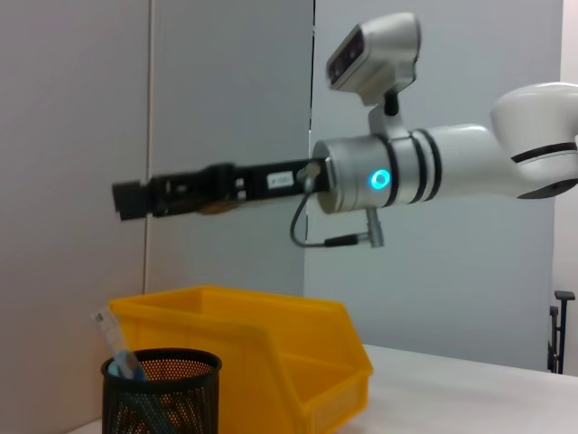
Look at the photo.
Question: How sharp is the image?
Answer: The image is somewhat soft and blurry, though the main objects are still easy to make out.

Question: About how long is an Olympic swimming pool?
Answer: An Olympic swimming pool is 50 metres long.

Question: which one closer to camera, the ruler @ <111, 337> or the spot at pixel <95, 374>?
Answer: ruler @ <111, 337>

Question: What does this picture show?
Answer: A white and silver robot arm with a black gripper reaches over a white table, with a plastic storage bin and a mesh holder below it.

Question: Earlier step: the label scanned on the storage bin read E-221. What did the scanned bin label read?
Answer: E-221

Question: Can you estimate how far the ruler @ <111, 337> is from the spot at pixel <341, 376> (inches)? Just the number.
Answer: 9.8

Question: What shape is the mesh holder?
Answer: Round, like a cylinder

